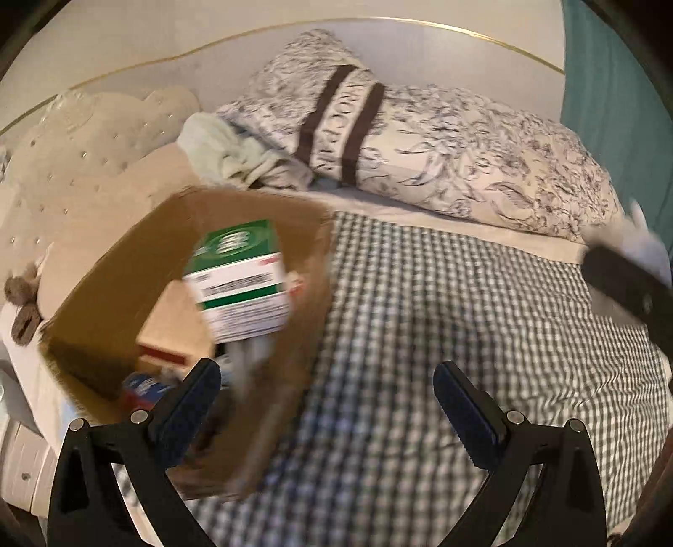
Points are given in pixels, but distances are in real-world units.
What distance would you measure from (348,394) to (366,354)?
0.054m

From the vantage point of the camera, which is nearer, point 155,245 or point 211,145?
point 155,245

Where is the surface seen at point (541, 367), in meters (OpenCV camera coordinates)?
(0.297, 0.109, 0.254)

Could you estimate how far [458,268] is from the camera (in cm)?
38.9

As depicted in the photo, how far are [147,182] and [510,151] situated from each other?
820 mm

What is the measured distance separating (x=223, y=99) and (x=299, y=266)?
4.686ft

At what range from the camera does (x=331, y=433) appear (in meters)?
0.232

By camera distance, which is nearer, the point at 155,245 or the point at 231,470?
the point at 231,470

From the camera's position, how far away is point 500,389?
0.794 ft

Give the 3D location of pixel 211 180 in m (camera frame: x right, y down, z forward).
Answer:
(-0.263, -0.245, 0.510)

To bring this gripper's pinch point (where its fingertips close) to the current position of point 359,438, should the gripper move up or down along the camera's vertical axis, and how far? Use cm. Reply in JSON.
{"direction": "down", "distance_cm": 11.5}

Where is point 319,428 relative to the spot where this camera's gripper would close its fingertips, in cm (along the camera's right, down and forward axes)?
(-0.8, 10.8, 10.5)

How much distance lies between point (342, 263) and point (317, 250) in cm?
20.9

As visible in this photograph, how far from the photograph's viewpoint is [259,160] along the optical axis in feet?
1.755

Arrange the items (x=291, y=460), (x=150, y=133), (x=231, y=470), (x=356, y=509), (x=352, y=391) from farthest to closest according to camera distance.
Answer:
1. (x=150, y=133)
2. (x=352, y=391)
3. (x=291, y=460)
4. (x=356, y=509)
5. (x=231, y=470)

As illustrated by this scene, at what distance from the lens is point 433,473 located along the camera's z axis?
18.8 centimetres

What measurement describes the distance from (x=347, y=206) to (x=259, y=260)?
0.417 m

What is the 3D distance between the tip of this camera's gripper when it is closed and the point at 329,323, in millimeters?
197

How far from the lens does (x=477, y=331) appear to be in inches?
11.97

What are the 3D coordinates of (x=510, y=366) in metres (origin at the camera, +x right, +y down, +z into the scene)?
(0.236, 0.101, 0.262)

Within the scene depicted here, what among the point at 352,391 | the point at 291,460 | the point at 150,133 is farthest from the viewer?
the point at 150,133

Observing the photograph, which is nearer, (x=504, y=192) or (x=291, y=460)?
(x=291, y=460)

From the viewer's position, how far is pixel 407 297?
353 millimetres

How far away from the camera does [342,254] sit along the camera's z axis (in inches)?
16.60

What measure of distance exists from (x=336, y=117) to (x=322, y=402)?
18.85 inches

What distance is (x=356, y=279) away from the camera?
1.247ft

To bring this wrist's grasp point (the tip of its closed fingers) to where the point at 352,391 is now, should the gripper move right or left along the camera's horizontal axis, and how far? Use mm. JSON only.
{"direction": "right", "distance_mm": 27}
